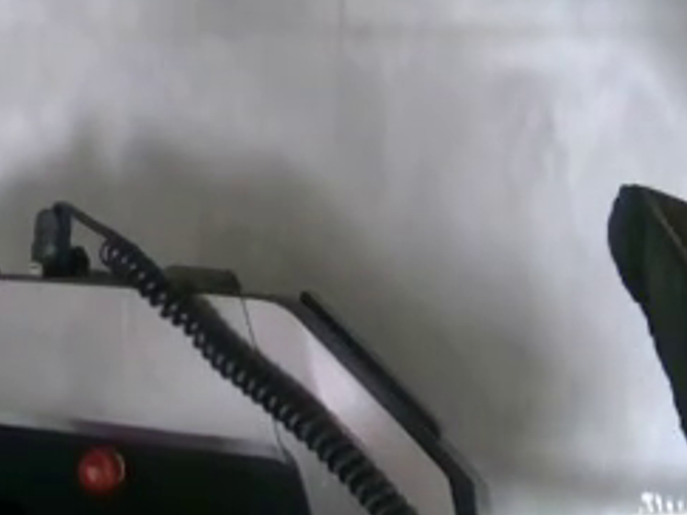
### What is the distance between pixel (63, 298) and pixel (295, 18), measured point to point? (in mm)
370 millimetres.

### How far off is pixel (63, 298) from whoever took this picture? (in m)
0.604 metres.

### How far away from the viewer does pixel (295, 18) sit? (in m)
0.843 metres.

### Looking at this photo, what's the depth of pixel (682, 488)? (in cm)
80.7 centimetres.

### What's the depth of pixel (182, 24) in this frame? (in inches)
33.8 inches.

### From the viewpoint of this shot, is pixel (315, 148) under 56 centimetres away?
No.

